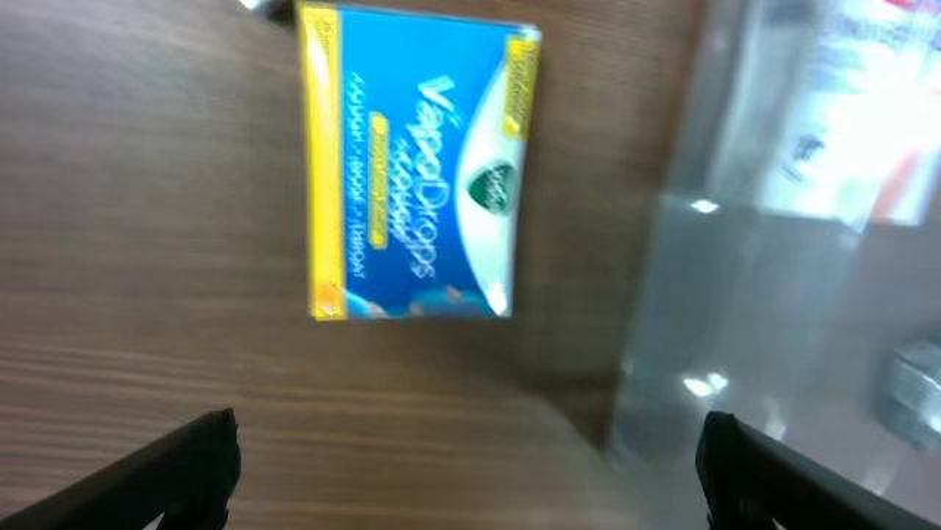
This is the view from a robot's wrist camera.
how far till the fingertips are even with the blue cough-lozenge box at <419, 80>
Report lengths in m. 0.102 m.
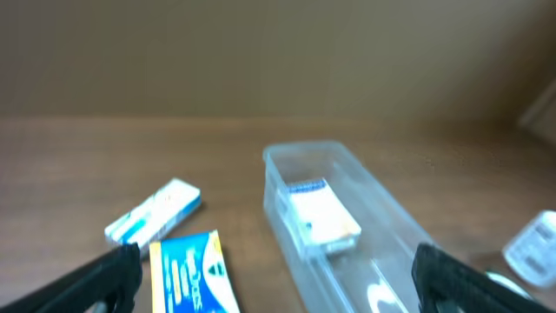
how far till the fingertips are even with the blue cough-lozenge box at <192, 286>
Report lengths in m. 0.129 m.
